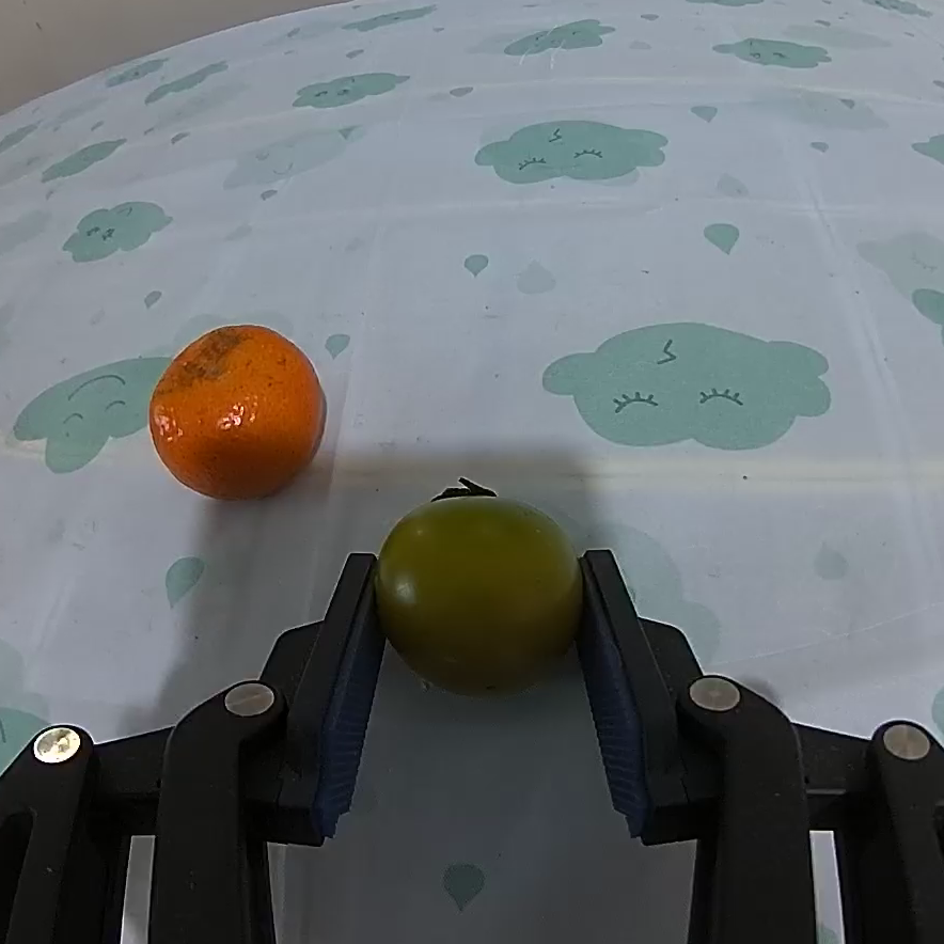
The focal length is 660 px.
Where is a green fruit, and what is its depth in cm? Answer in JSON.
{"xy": [478, 595], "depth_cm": 9.8}
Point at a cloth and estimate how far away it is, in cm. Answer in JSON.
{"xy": [697, 194], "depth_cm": 20.8}
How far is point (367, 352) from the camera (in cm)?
18.1
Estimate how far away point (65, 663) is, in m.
0.13
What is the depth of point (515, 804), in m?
0.10
